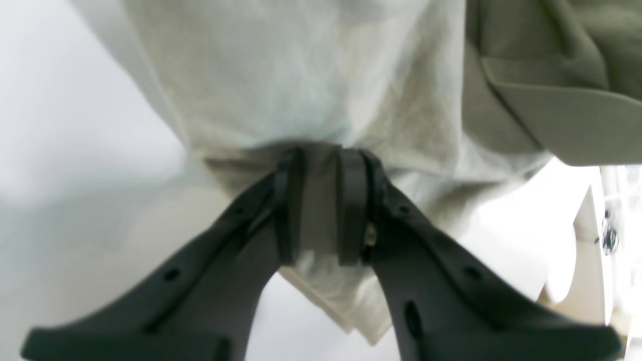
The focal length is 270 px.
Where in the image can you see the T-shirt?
(312, 84)

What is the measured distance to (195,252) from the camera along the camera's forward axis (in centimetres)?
6.5

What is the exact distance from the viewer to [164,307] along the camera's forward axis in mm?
52

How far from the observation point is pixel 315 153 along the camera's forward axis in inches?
4.59

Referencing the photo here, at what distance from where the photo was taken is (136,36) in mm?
89

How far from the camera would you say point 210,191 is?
10.4 centimetres

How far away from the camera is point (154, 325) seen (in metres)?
0.049
